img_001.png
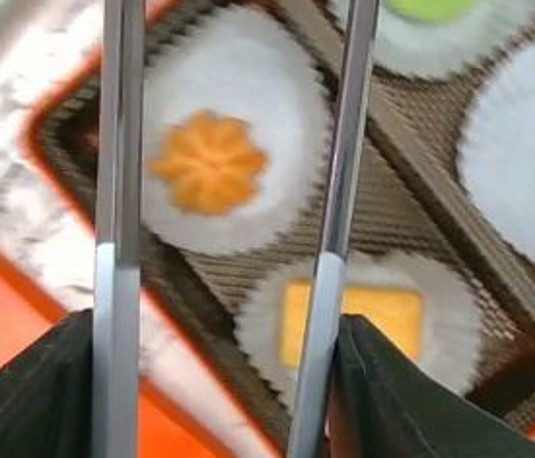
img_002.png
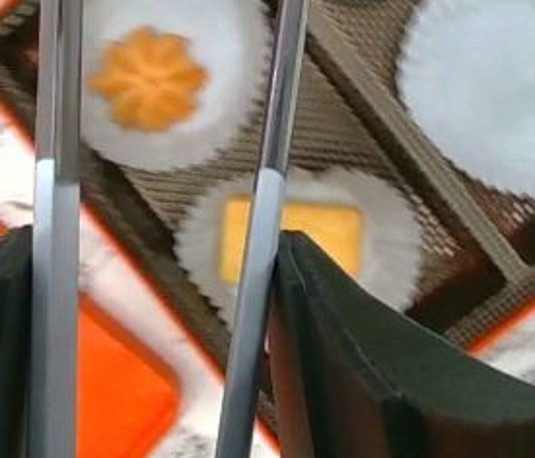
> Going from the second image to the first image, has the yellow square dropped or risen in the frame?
dropped
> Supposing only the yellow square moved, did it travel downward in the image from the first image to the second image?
no
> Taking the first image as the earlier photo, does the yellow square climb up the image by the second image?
yes
